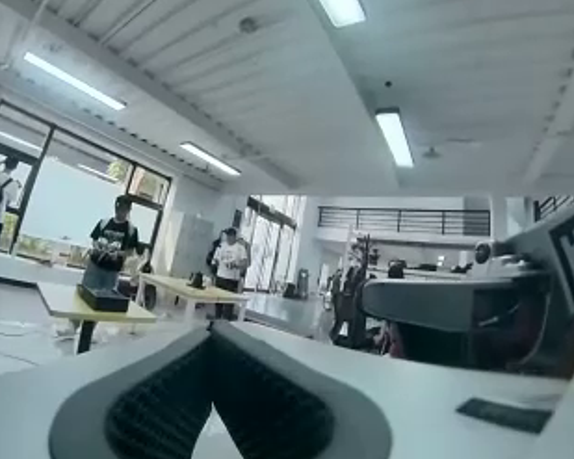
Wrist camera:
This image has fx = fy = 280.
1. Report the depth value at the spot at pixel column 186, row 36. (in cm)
188.8 cm
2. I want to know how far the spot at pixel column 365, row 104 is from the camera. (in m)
2.369 m
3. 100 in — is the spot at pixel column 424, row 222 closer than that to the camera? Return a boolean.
False
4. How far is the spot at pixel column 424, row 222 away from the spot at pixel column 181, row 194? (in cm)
445.5 cm
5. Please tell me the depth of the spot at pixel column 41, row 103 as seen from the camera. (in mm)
2627 mm
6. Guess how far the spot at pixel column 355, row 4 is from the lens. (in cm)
118.1 cm
